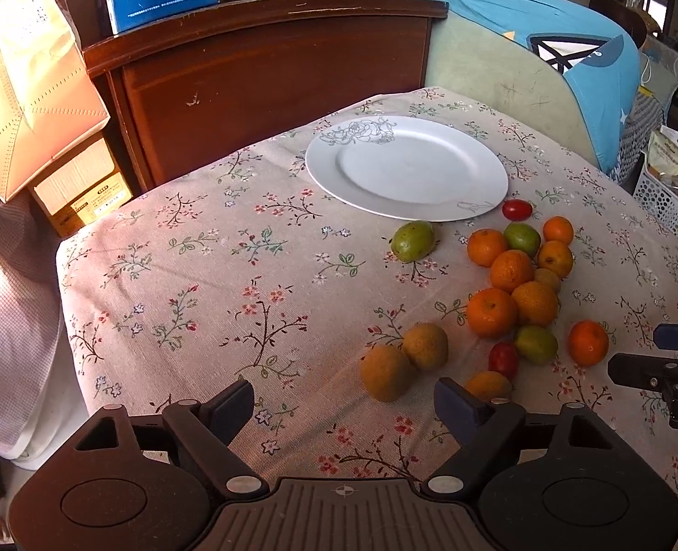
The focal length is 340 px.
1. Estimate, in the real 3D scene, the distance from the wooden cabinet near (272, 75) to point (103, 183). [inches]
11.0
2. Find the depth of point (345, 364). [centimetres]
19.7
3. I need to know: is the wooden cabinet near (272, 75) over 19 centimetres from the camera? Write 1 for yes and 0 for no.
1
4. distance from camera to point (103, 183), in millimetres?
394
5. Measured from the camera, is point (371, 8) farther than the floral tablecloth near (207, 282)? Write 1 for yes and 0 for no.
1
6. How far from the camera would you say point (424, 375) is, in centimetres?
19.1
